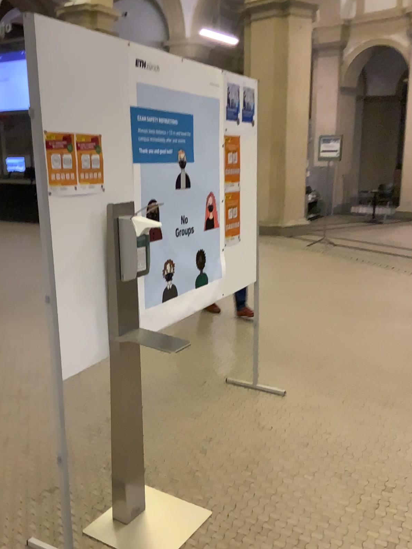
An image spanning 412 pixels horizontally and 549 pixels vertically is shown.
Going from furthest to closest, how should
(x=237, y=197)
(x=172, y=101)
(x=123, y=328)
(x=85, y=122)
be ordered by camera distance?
(x=237, y=197)
(x=172, y=101)
(x=123, y=328)
(x=85, y=122)

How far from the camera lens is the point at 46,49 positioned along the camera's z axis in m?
1.74

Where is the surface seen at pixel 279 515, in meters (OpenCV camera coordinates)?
(0.31, 1.03, 2.34)

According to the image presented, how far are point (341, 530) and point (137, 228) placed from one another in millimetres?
1478

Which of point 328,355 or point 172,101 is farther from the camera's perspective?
point 328,355

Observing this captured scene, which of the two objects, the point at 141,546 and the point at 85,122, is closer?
the point at 85,122

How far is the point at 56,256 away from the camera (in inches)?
72.3

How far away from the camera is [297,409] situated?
3.33 metres

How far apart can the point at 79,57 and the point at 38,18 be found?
190 mm

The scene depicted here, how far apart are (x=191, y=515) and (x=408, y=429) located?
1400 mm

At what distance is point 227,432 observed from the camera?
120 inches

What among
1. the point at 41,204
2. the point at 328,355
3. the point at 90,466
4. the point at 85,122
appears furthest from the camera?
the point at 328,355

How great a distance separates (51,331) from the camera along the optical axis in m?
1.86

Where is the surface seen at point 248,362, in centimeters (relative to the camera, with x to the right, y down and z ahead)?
(31, 65, 406)

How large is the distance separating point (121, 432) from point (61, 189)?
1026mm

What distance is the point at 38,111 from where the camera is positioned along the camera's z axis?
174 cm

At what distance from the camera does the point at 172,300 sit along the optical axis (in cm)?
261

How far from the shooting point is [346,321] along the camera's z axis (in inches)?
197

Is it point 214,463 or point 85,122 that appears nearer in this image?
point 85,122

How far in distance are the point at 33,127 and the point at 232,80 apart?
151 cm

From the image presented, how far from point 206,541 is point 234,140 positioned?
201 cm

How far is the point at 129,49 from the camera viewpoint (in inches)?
82.8

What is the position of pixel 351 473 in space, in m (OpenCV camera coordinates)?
(0.70, 0.96, 2.64)
